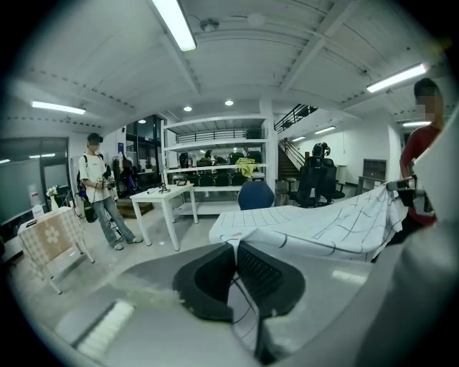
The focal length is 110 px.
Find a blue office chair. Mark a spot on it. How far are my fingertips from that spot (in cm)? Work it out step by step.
Where the fingertips would meet: at (239, 236), depth: about 11.0 cm
Blue office chair: at (256, 196), depth: about 118.8 cm
Forward = object depth - fingertip depth = 118.8 - 11.0 = 107.8 cm
Right of the fingertips: about 26.3 cm
Down from the fingertips: about 5.2 cm
Distance = sqrt(forward^2 + right^2 + down^2) = sqrt(107.8^2 + 26.3^2 + 5.2^2) = 111.1 cm
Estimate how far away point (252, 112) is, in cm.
597.3
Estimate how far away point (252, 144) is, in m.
1.87
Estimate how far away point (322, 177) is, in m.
1.41
